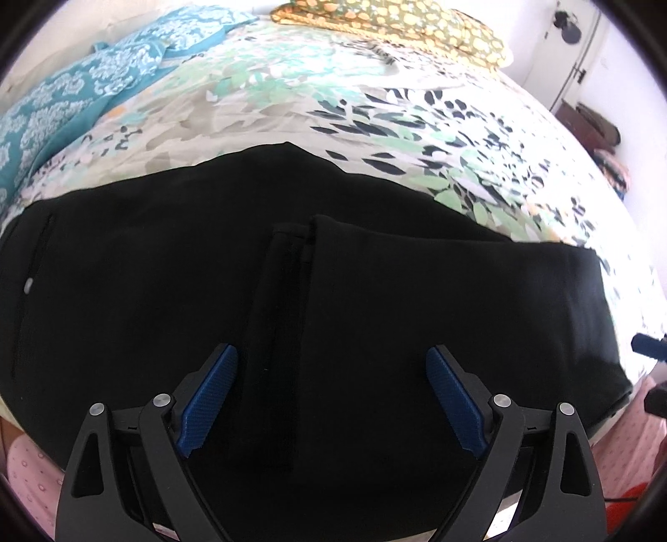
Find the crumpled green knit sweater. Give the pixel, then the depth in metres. I don't see the crumpled green knit sweater anywhere in the frame.
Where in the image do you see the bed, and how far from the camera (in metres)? (417, 125), 0.29 meters
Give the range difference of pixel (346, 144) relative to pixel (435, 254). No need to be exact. About 0.10 meters.
